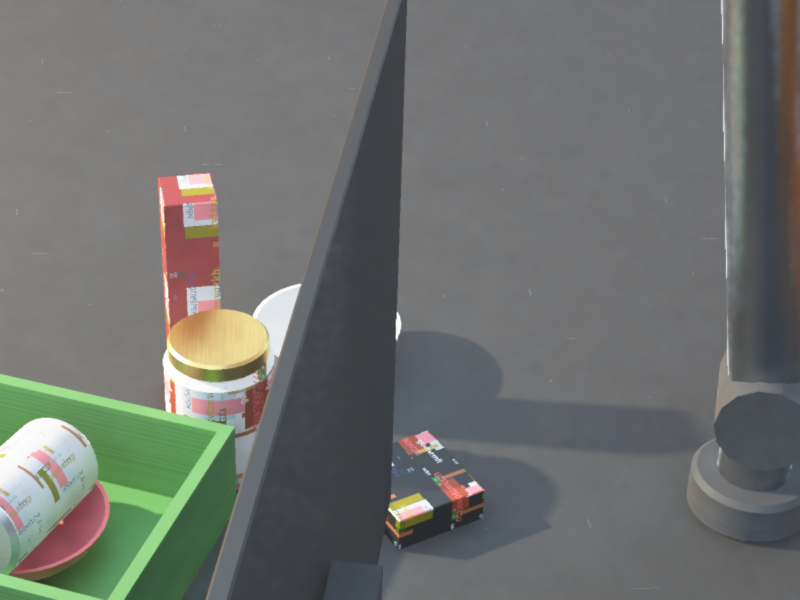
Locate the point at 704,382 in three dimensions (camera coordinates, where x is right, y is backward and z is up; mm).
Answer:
(247, -1484, -67)

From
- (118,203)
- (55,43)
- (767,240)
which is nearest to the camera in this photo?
(767,240)

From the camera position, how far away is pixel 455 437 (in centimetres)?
141.6

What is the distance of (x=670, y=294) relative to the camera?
1.589 metres

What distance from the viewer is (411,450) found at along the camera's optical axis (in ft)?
4.451

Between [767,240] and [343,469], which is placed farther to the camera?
[767,240]

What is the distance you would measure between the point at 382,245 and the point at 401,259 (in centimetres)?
61.3

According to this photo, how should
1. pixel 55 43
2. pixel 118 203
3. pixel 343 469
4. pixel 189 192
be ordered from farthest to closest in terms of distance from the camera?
1. pixel 55 43
2. pixel 118 203
3. pixel 189 192
4. pixel 343 469

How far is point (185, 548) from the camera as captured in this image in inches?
49.11

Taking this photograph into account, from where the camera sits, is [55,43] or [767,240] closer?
[767,240]

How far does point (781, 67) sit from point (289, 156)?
72.0cm

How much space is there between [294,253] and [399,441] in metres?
0.314

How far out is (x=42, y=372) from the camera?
1470 mm

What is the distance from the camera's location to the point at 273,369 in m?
1.327

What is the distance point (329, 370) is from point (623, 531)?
565 mm

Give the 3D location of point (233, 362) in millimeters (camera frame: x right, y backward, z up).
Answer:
(-118, -1291, -44)

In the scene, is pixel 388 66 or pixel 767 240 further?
pixel 767 240

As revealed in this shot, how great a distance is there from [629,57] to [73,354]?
76.1 cm

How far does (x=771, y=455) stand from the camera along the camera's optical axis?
128.4cm

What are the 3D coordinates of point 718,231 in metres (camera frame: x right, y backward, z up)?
(0.292, -1.676, 0.063)

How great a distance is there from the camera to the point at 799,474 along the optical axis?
1.336 metres

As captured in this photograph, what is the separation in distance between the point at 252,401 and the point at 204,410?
1.37 inches

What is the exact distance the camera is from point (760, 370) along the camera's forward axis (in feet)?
4.134
